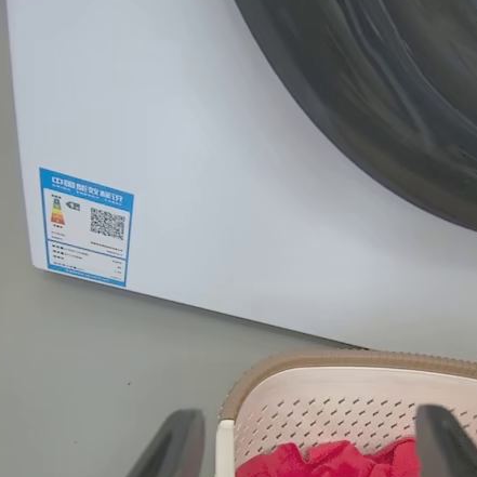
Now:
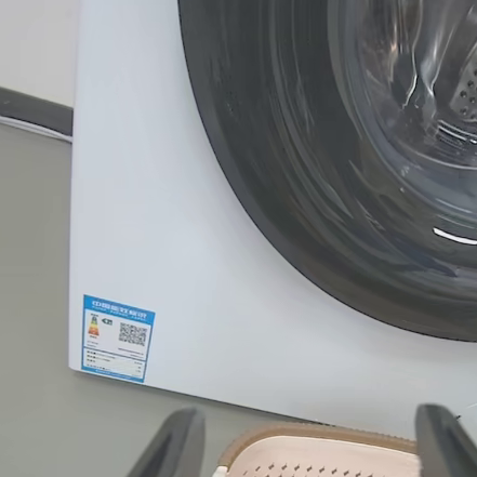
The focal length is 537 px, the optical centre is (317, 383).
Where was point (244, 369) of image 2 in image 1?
[251, 274]
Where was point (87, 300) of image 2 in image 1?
[44, 175]
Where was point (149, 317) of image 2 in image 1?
[127, 201]
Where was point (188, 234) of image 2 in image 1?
[175, 80]
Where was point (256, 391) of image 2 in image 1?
[265, 301]
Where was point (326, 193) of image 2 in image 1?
[373, 18]
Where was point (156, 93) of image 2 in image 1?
out of view
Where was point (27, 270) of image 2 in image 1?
out of view
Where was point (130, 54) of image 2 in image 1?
out of view
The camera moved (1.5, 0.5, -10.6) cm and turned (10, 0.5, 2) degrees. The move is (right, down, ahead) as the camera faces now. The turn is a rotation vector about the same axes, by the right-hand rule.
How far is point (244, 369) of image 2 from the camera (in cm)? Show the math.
Match in image 1: (251, 274)
Lens distortion: small
Without the rotation = (251, 274) rotated by (-10, -0.5, -2) degrees = (245, 371)
Shift in y = 371 − 369 = 2 px, too small to triangulate
Depth ≈ 57.8 cm
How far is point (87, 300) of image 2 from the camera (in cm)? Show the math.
Match in image 1: (44, 175)
Lens distortion: small
Without the rotation = (44, 175) rotated by (-10, -0.5, -2) degrees = (46, 285)
Shift in x = 46 − 87 = -41 px
Pixels from centre = 46 − 317 = -271 px
Depth = (focal length × move right − pixels from centre × move ahead) ÷ shift = (537 × 1.5 − (-271) × (-10.6)) ÷ (-41) = (805.5 − 2872.6) ÷ (-41) = -2067.1 ÷ (-41) = 50.4 cm
